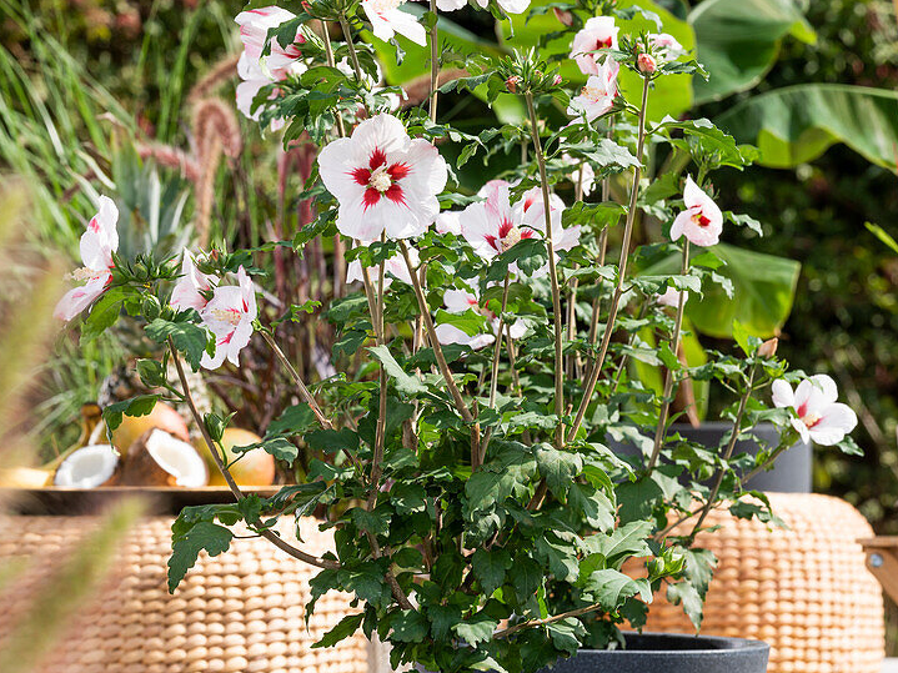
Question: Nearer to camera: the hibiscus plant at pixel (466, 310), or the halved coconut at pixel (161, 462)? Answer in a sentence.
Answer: The hibiscus plant is nearer the lens.

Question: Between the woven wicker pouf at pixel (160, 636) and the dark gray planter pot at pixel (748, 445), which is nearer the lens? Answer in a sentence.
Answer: The woven wicker pouf is closest.

